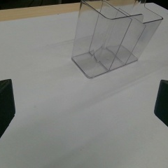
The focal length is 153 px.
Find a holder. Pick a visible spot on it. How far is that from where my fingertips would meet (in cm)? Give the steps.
Where the fingertips would meet: pixel (88, 94), depth ~ 11.4 cm
Holder: pixel (113, 36), depth ~ 19.8 cm
Forward = object depth - fingertip depth = 19.8 - 11.4 = 8.4 cm
Right of the fingertips ~ 4.1 cm
Down from the fingertips ~ -6.9 cm
Straight-line distance = sqrt(forward**2 + right**2 + down**2) = sqrt(8.4**2 + 4.1**2 + (-6.9)**2) = 11.6 cm
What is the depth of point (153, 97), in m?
0.242
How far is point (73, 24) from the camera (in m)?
0.356
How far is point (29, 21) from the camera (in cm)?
33.9
